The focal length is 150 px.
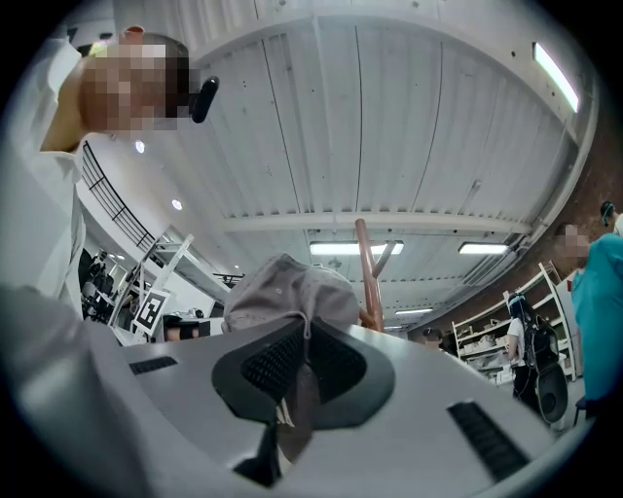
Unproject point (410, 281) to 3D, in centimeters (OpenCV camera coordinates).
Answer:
(237.5, 82.2, 304.1)

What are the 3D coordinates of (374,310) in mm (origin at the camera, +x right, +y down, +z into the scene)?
(132, 132, 275)

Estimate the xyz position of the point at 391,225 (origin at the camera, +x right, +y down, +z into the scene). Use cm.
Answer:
(101.4, -27.1, 167.5)

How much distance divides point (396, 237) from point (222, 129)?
2.673 m

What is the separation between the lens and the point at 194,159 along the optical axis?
1394 mm

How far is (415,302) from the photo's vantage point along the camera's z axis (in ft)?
13.109

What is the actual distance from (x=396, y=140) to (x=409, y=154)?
20.4cm

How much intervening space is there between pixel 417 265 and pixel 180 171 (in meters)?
4.176

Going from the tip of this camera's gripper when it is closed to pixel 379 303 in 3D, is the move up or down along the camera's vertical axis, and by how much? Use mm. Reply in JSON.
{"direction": "down", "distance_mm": 69}

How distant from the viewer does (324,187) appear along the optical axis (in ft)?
5.349

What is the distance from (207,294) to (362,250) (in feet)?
7.740

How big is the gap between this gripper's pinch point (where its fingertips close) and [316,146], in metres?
1.577

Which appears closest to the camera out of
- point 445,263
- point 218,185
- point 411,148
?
point 411,148

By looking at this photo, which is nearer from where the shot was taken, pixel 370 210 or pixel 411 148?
pixel 411 148

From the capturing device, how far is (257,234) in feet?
7.844

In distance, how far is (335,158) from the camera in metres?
1.355

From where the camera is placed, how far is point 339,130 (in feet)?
3.748

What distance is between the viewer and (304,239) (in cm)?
236.6

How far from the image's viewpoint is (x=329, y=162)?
4.601 feet

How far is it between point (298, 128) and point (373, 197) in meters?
1.128

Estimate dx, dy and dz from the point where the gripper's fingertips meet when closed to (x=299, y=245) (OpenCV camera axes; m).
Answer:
(-0.175, -0.076, 2.385)

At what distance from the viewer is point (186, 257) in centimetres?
104.2

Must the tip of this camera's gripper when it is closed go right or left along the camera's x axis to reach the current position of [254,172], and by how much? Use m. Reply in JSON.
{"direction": "left", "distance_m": 0.641}

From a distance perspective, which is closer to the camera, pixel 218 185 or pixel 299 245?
pixel 218 185

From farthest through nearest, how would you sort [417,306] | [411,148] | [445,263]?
[417,306] → [445,263] → [411,148]

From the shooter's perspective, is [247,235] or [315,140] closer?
[315,140]

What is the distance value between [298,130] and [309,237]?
148.7 centimetres
